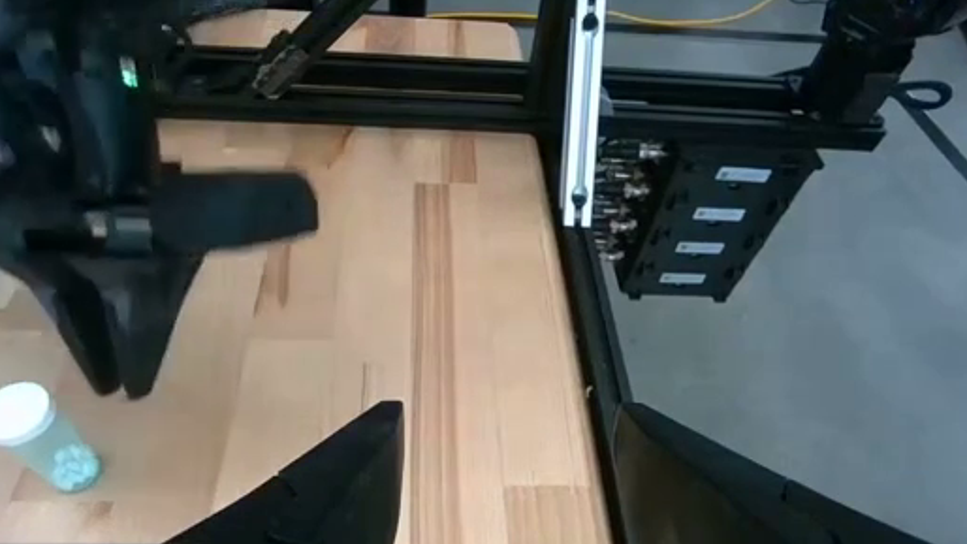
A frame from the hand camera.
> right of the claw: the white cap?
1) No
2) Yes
1)
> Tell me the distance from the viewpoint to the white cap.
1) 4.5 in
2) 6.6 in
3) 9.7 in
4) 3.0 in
3)
